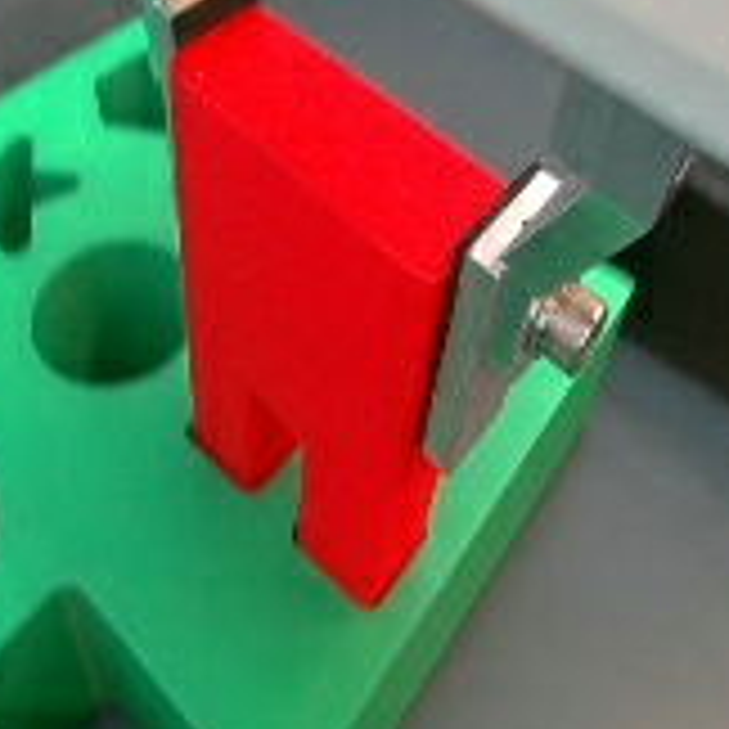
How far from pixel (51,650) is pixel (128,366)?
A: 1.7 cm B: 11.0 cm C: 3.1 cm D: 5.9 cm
B
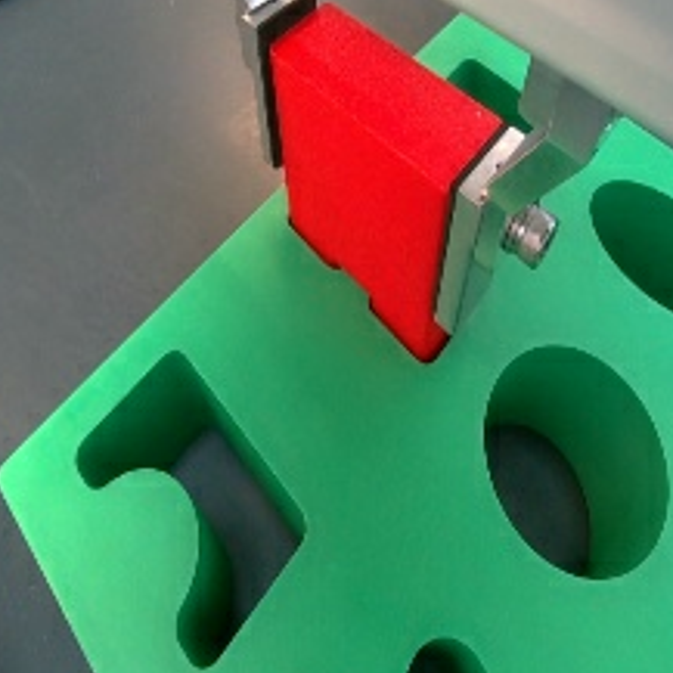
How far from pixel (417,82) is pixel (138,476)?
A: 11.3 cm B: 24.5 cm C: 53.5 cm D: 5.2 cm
A
